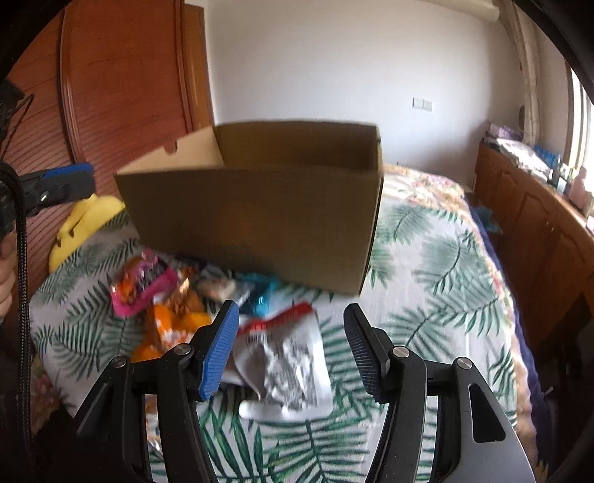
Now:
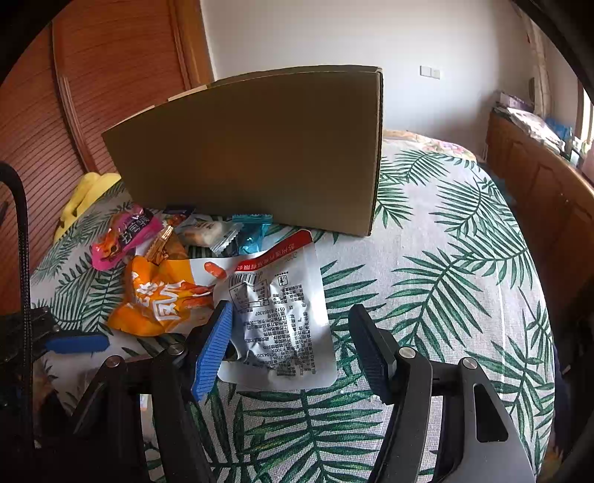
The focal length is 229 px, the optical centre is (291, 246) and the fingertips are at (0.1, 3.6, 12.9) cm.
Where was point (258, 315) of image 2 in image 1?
[275, 367]
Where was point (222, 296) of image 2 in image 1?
[244, 351]
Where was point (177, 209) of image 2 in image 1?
[188, 259]
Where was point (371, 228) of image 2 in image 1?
[361, 289]
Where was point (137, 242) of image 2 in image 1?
[155, 290]
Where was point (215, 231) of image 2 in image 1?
[229, 289]
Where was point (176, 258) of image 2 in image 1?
[197, 312]
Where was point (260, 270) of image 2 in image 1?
[272, 331]
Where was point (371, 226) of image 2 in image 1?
[361, 289]
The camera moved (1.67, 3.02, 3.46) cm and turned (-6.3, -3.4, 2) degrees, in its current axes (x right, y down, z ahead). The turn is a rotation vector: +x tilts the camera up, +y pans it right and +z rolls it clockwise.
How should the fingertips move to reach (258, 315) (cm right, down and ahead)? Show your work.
Same point in image 1: (275, 367)
Lens distortion: large, but it mostly cancels out here
Corrected for the turn = (275, 367) rotated by (6.3, 3.4, -2) degrees = (293, 336)
Shift in x = 293 - 258 = 35 px
Pixels from centre = 293 - 291 = 2 px
Depth = (focal length × move right - pixels from centre × move ahead) / shift = (229 × 1.67 - 2 × 3.46) / 35 = (382.43 - 6.92) / 35 = 375.51 / 35 = 10.7 cm
Right of the camera = (x - centre x) × depth / focal length = (258 - 291) × 10.7 / 229 = -1.5 cm
Down from the camera = (y - centre y) × depth / focal length = (315 - 246) × 10.7 / 229 = 3.2 cm
From the fingertips = (right, down, depth) - fingertips = (-1.5, 3.2, 10.7) - (0.1, 3.6, 12.9) = (-1.6, -0.4, -2.2) cm
If I closed now, would that point be between the fingertips? yes
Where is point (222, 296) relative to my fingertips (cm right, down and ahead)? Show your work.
Same point in image 1: (244, 351)
Lens distortion: small
Corrected for the turn = (244, 351) rotated by (6.3, 3.4, -2) degrees = (263, 322)
Shift in x = 263 - 222 = 41 px
Pixels from centre = 263 - 291 = -28 px
Depth = (focal length × move right - pixels from centre × move ahead) / shift = (229 × 1.67 - (-28) × 3.46) / 41 = (382.43 - (-96.88)) / 41 = 479.31 / 41 = 11.7 cm
Right of the camera ≈ -3.7 cm
Down from the camera ≈ 2.7 cm
From the fingertips = (right, down, depth) - fingertips = (-3.7, 2.7, 11.7) - (0.1, 3.6, 12.9) = (-3.8, -0.9, -1.2) cm
If I closed now, would that point be between the fingertips? maybe
